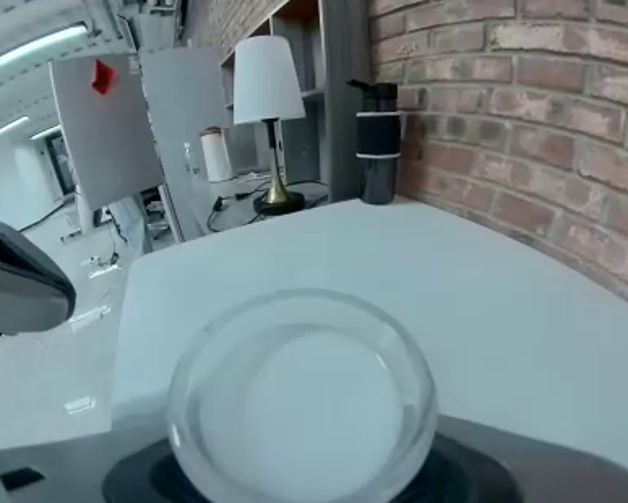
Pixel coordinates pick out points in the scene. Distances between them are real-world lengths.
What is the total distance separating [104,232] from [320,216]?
138.38 inches

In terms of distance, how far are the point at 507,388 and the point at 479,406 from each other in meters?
0.034

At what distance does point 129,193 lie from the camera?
124.5cm

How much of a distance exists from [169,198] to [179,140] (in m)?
0.376

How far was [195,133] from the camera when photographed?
141.6 cm

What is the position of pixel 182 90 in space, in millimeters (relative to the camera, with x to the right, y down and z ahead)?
(-767, -995, 1278)

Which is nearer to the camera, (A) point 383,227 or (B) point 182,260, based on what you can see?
(B) point 182,260

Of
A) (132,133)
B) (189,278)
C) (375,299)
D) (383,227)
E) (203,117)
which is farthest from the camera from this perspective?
(203,117)

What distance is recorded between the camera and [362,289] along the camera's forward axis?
0.894ft

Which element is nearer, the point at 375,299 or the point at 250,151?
the point at 375,299

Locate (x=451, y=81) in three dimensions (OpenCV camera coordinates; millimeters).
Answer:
(259, -332, 403)

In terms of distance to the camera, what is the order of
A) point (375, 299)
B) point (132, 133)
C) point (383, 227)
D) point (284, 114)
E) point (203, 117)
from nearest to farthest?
point (375, 299) < point (383, 227) < point (284, 114) < point (132, 133) < point (203, 117)

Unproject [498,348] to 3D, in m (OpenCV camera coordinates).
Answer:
(0.171, 0.082, 0.184)

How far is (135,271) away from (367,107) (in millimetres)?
510

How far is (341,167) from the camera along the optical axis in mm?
617

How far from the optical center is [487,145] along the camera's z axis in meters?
0.386

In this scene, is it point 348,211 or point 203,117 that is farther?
point 203,117

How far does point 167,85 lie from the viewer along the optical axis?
1.223m

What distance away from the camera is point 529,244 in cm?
35.6

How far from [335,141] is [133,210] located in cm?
149.0

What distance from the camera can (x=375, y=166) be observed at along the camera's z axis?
1.648ft

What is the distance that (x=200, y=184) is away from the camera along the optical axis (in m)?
1.043

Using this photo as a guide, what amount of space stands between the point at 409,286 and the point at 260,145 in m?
1.225
